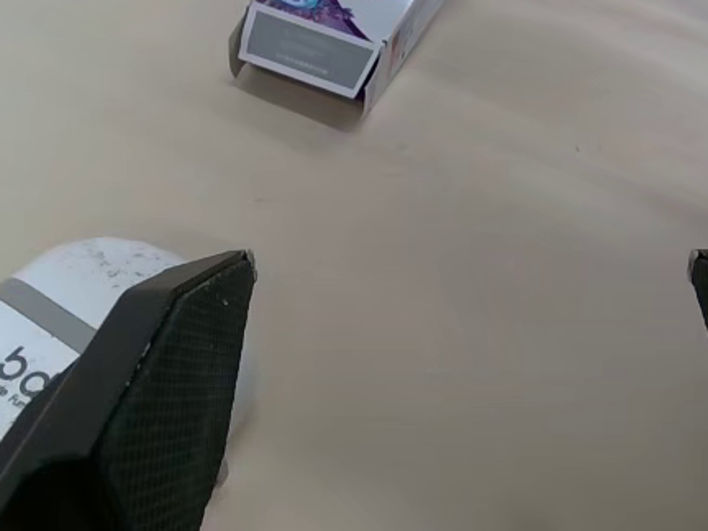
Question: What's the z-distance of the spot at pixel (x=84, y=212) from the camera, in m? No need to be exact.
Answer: 0.21 meters

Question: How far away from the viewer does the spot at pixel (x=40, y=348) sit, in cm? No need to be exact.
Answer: 14 centimeters

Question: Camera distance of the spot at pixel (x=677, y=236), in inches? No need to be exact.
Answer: 9 inches

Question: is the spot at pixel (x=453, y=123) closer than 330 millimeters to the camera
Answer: yes

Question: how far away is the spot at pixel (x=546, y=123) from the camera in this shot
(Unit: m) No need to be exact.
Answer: 0.26 meters

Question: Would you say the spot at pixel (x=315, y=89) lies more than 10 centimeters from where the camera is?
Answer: yes

